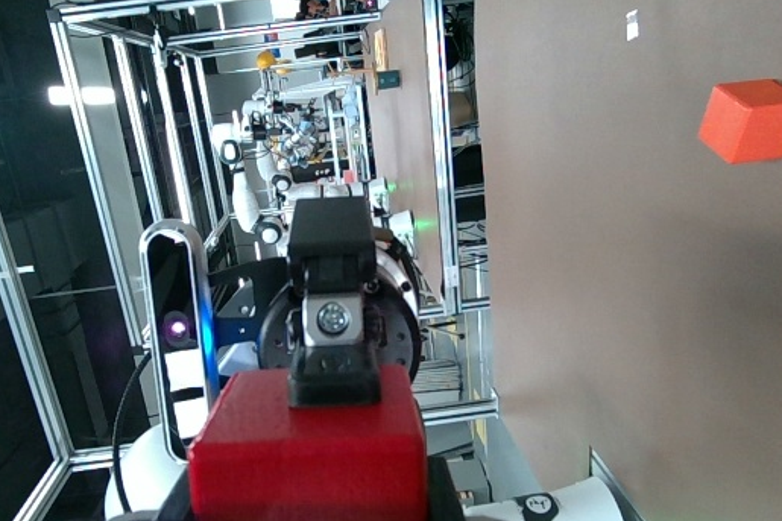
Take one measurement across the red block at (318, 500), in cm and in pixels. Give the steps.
True size: about 4.9 cm
Edges: (193, 505), (425, 497)
Size in pixels = sqrt((425 - 193)^2 + (505 - 497)^2) = 232 px
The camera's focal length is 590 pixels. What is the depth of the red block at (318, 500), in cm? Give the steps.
Depth = focal length * true size / size in pixels = 590 * 4.9 / 232 = 12.5 cm
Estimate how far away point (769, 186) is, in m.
0.502
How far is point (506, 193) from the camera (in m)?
1.274
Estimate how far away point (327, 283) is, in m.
0.171
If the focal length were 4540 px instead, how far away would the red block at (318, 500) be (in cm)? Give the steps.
Depth = focal length * true size / size in pixels = 4540 * 4.9 / 232 = 95.9 cm
